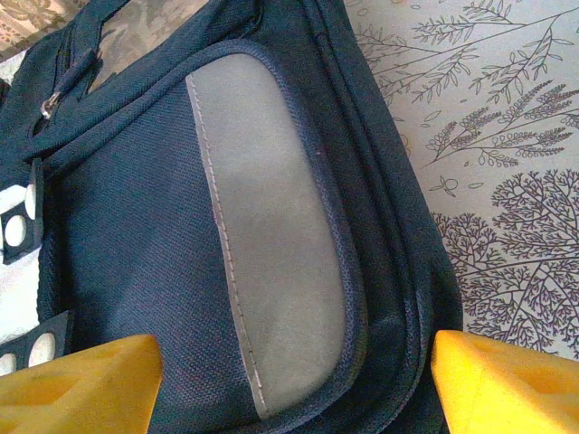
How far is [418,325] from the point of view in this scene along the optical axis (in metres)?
0.090

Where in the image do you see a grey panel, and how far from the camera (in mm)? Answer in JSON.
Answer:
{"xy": [271, 244], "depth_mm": 96}

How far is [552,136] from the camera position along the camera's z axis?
0.524 feet

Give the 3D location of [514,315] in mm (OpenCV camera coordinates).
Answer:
(95, 42, 149)

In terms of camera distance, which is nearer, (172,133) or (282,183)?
(282,183)

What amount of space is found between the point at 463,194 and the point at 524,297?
0.171ft

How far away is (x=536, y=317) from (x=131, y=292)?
0.159 metres

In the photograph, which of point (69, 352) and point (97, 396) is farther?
point (69, 352)

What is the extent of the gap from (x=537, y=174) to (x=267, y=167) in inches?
5.17

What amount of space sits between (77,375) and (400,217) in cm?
8.6

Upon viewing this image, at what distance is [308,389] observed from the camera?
0.084m

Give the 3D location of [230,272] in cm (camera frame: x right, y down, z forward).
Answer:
(-1.7, 1.6, 9.9)

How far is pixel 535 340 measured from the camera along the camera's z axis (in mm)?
144

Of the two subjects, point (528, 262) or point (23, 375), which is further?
point (528, 262)

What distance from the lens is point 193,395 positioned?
95mm

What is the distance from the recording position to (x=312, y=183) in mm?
96

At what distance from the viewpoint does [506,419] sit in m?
0.064

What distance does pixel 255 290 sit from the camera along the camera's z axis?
0.310 ft
